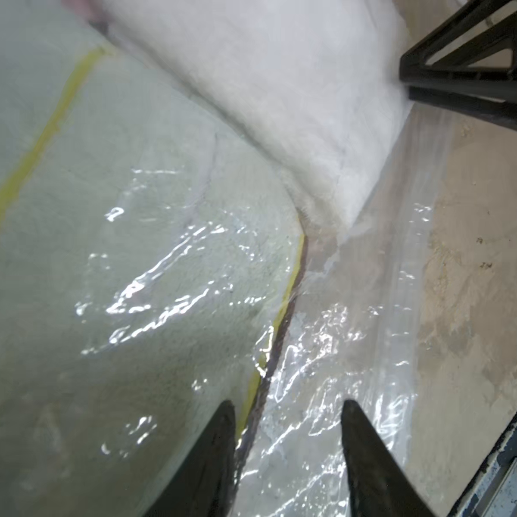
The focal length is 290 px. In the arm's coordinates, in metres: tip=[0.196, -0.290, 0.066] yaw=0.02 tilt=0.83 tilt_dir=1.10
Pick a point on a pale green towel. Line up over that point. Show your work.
Pale green towel: pixel (60, 224)
Where the gripper would land: (253, 394)
Offset right in the picture ≈ -0.073 m
Offset up in the picture ≈ 0.056 m
Picture right, in the arm's axes = (cos(yaw), sin(yaw)) = (cos(0.02), sin(0.02)) = (1.000, 0.020)
Picture up, in the arm's axes = (-sin(yaw), cos(yaw)) = (-0.020, 1.000)
Move = offset right × picture right + offset up × picture up = -0.073 × (1.000, 0.020) + 0.056 × (-0.020, 1.000) = (-0.074, 0.055) m
New position = tip + move = (0.196, -0.290) + (-0.074, 0.055) = (0.122, -0.235) m
Distance to move = √((-0.074)² + 0.055²) = 0.092 m
Lined up to begin with (within 0.02 m)? 0.092 ≥ 0.02, so no
